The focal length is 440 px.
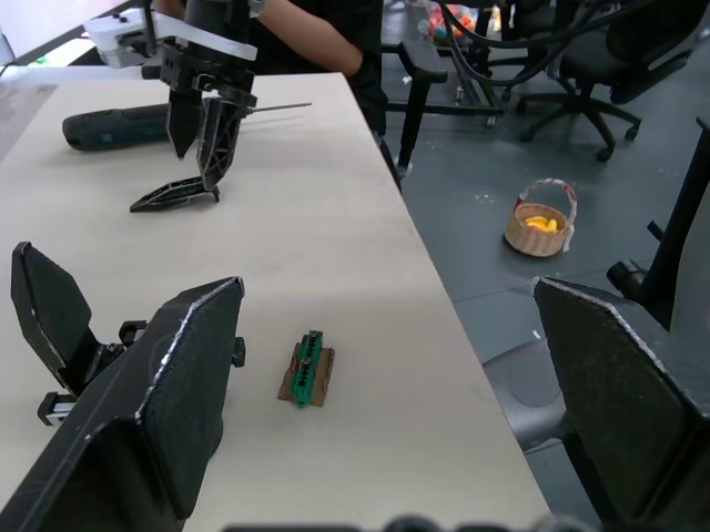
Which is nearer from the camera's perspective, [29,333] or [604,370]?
[604,370]

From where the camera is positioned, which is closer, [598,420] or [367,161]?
[598,420]

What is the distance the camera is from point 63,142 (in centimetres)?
47.7

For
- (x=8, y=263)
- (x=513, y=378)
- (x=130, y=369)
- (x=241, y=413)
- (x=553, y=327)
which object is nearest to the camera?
(x=130, y=369)

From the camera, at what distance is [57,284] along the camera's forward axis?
0.530 ft

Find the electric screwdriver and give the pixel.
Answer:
(117,124)

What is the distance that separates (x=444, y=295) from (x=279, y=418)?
0.146 metres

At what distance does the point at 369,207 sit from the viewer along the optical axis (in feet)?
1.299

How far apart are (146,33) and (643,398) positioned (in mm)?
346

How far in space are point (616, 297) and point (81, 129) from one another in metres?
0.492

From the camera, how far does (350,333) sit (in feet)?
0.966

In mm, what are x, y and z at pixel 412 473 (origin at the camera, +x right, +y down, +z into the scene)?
(29, 112, 230)

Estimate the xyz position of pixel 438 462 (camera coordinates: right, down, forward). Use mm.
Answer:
(44, 108, 234)

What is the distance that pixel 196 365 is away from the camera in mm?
73

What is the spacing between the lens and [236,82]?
32.4 cm

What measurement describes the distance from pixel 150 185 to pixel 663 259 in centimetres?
58.3

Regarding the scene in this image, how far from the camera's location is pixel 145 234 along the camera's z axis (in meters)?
0.362

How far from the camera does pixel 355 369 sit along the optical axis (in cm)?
27.4
